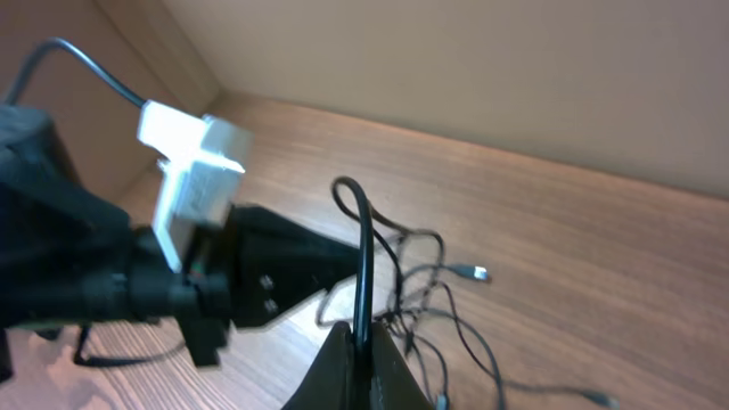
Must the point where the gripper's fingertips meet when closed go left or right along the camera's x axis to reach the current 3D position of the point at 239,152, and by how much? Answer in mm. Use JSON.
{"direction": "left", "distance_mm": 59}

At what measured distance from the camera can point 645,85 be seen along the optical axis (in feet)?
1.297

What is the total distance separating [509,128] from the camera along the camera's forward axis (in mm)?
549

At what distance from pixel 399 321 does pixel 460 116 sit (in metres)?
0.329

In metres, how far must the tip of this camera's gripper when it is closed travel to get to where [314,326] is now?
0.432

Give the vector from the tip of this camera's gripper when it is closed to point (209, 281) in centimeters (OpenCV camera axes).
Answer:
(-7.5, 0.4, 8.7)

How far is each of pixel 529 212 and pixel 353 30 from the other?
368 millimetres

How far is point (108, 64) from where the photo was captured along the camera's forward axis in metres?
0.727

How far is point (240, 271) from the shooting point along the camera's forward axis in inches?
7.98

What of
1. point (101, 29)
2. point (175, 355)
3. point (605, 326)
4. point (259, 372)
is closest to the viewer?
point (605, 326)

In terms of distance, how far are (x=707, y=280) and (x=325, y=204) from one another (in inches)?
19.49

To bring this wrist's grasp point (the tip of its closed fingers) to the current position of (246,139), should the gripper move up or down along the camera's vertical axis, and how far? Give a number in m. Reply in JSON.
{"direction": "up", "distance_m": 0.068}

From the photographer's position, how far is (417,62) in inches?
21.31

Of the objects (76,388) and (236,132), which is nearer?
(236,132)

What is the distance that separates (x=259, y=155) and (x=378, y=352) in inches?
28.12

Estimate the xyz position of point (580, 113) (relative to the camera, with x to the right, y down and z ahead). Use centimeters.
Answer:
(27.9, -11.5, 46.5)

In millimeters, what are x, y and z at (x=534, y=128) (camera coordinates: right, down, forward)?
(248, -109, 524)

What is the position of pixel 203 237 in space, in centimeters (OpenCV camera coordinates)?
(-8.8, 1.8, 20.5)

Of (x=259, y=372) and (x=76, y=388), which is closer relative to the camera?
(x=259, y=372)

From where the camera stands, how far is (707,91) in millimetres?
368

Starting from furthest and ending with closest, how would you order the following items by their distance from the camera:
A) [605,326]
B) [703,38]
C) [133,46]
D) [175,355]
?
1. [133,46]
2. [175,355]
3. [605,326]
4. [703,38]

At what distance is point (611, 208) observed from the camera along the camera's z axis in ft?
1.541

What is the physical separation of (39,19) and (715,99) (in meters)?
0.965

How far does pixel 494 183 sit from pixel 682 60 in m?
0.245

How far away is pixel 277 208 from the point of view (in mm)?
646

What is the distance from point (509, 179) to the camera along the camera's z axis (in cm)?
53.9
